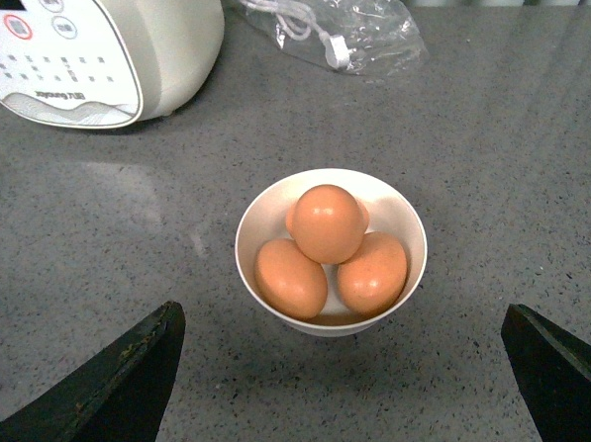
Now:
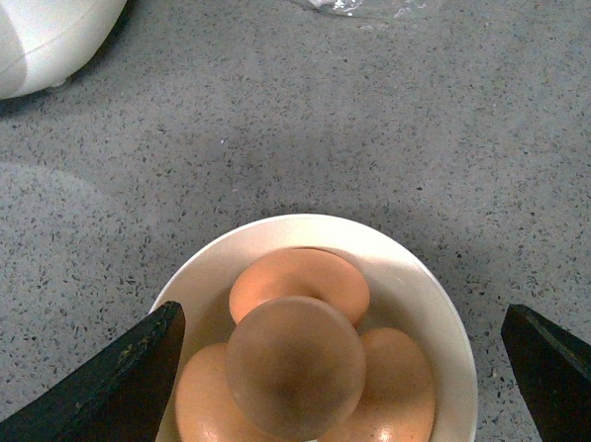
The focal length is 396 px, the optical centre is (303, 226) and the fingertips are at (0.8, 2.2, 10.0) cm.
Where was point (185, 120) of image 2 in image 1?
[250, 134]
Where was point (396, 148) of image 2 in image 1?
[388, 150]
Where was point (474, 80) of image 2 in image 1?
[441, 112]
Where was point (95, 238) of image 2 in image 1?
[195, 200]
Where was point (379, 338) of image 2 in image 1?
[374, 235]
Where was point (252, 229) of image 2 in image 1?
[298, 177]
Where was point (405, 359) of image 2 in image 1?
[389, 241]
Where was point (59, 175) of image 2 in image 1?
[170, 165]
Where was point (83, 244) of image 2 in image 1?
[188, 203]
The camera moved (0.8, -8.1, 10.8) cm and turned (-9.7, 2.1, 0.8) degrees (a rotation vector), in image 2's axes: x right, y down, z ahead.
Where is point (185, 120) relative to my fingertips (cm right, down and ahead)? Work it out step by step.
Match in image 1: (250, 134)
Lens distortion: small
Without the rotation = (250, 134) rotated by (9.7, -2.1, -0.8) degrees = (230, 60)
Disparity in y = 60 - 120 = -60 px
Pixels from centre = 60 - 226 = -166 px
Depth = (focal length × move down - pixels from centre × move ahead) / disparity = (396 × (-8.1) - (-166) × 10.8) / (-60) = (-3207.6 - (-1792.8)) / (-60) = -1414.8 / (-60) = 23.6 cm
Right of the camera = (x - centre x) × depth / focal length = (185 - 303) × 23.6 / 396 = -7.0 cm
Down from the camera = (y - centre y) × depth / focal length = (120 - 226) × 23.6 / 396 = -6.3 cm
From the fingertips = (right, down, depth) - fingertips = (-7.0, -6.3, 23.6) - (0.8, 2.2, 10.0) = (-7.8, -8.5, 13.6) cm
Between the fingers? no
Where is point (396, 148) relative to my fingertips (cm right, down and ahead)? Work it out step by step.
Match in image 1: (388, 150)
Lens distortion: small
Without the rotation = (388, 150) rotated by (9.7, -2.1, -0.8) degrees = (375, 77)
Disparity in y = 77 - 148 = -71 px
Pixels from centre = 77 - 226 = -149 px
Depth = (focal length × move down - pixels from centre × move ahead) / disparity = (396 × (-8.1) - (-149) × 10.8) / (-71) = (-3207.6 - (-1609.2)) / (-71) = -1598.4 / (-71) = 22.5 cm
Right of the camera = (x - centre x) × depth / focal length = (396 - 303) × 22.5 / 396 = 5.3 cm
Down from the camera = (y - centre y) × depth / focal length = (148 - 226) × 22.5 / 396 = -4.4 cm
From the fingertips = (right, down, depth) - fingertips = (5.3, -4.4, 22.5) - (0.8, 2.2, 10.0) = (4.5, -6.6, 12.5) cm
Between the fingers? no
